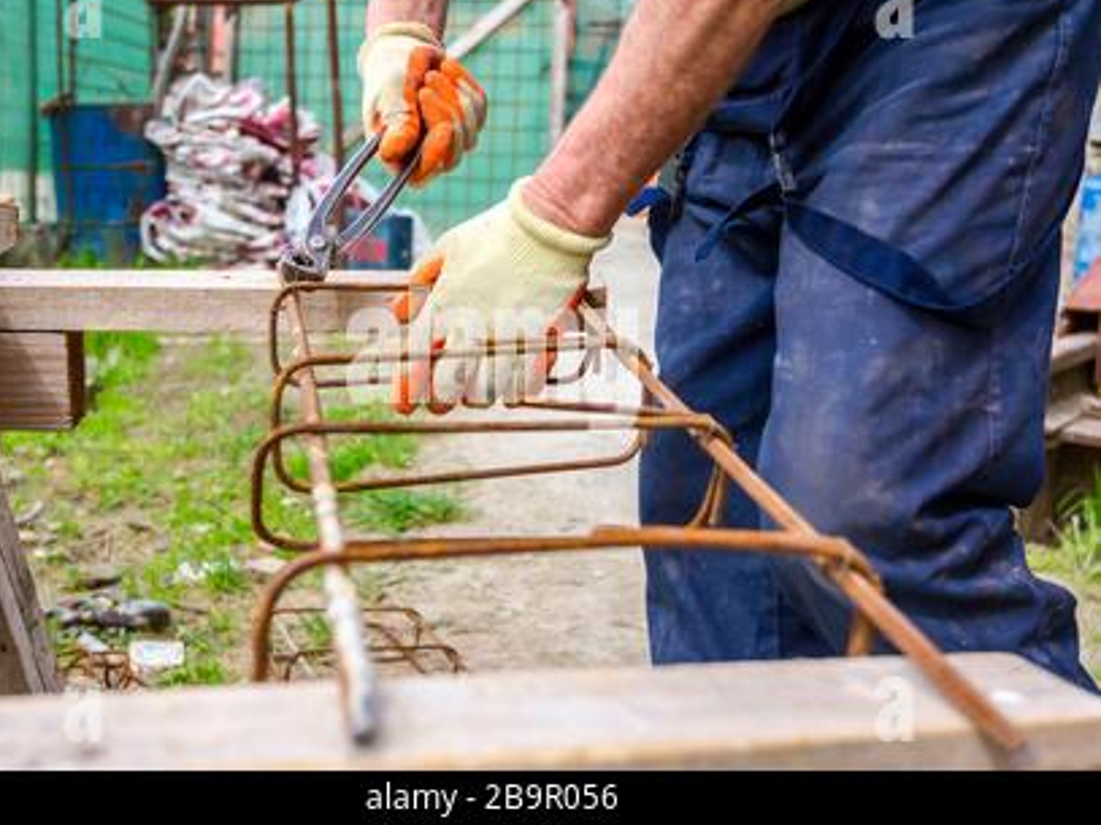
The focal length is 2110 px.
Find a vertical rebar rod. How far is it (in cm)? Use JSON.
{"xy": [331, 542], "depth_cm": 178.1}
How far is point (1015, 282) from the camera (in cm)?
239.6
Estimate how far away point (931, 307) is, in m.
2.354
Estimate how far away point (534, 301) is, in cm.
239.9
